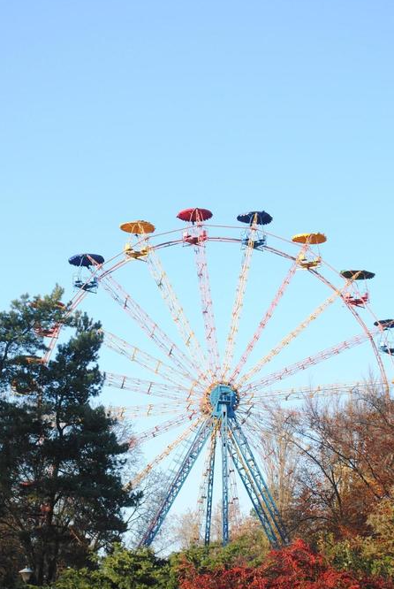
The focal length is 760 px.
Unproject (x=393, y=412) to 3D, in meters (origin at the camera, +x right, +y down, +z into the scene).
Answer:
(8.06, 4.84, 31.15)

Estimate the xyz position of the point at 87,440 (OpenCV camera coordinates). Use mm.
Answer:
(-3289, 4415, 23240)

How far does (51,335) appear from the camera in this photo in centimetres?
2534

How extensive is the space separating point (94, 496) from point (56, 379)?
3.98 metres

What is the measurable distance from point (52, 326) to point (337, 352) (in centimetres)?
1100

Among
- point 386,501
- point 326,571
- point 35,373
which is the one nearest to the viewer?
point 326,571

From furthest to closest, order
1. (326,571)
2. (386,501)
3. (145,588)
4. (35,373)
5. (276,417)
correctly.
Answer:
1. (276,417)
2. (35,373)
3. (386,501)
4. (145,588)
5. (326,571)

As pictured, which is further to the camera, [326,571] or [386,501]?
[386,501]

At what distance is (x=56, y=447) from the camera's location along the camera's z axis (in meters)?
23.1

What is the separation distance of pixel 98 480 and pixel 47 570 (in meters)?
4.70

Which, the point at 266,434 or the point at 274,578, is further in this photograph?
the point at 266,434

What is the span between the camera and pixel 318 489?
104ft

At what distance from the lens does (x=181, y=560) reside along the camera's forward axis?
15.4m

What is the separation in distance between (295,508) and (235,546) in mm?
15950

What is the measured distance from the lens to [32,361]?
938 inches

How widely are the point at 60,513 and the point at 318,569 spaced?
44.0ft

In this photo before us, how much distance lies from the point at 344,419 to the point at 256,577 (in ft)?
67.1

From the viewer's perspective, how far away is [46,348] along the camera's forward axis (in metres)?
24.6

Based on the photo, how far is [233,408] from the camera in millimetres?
28232

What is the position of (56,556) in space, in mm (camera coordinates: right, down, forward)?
(-4260, 7929, 23464)

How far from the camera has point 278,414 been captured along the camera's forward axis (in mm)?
32948

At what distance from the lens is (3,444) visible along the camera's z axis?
869 inches

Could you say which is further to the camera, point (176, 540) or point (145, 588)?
point (176, 540)
